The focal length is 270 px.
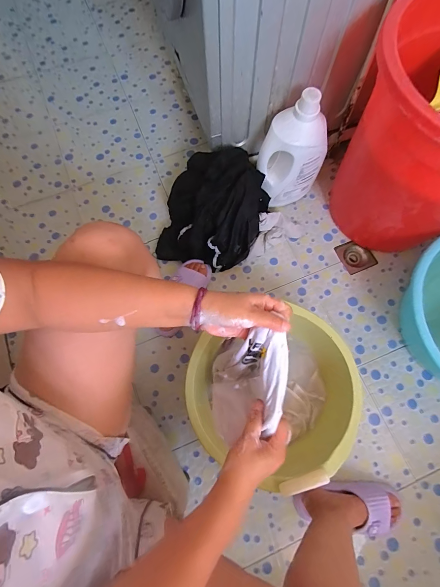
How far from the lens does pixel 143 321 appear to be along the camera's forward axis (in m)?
0.348

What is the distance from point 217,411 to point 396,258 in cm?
75.6

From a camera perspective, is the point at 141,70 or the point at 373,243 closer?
the point at 373,243

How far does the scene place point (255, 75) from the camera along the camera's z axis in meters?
0.629

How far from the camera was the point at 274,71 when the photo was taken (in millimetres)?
630

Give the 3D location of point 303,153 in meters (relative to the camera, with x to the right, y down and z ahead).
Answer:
(0.213, -0.357, 0.702)

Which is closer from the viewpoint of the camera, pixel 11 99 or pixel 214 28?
pixel 214 28

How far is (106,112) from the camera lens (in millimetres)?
1056

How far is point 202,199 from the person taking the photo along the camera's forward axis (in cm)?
76.5

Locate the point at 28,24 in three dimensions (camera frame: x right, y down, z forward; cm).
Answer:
(-83.2, -116.7, 119.2)

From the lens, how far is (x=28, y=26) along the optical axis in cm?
119.2

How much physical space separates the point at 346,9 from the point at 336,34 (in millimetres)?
42

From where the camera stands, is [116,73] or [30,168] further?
[116,73]

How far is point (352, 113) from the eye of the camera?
79.8 cm

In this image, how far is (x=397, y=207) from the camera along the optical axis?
64.0 cm

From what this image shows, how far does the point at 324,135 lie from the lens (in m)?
0.698

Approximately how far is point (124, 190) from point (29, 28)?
0.957 metres

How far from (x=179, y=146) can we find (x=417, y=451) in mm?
1200

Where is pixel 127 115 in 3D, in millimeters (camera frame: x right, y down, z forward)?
(-354, -679, 1048)

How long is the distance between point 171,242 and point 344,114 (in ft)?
2.066

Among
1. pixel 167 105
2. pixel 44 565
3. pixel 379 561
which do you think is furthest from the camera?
pixel 167 105

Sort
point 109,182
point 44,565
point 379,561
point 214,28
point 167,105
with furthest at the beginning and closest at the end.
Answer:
point 167,105 > point 109,182 > point 379,561 > point 214,28 > point 44,565

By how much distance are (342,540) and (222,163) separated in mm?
858
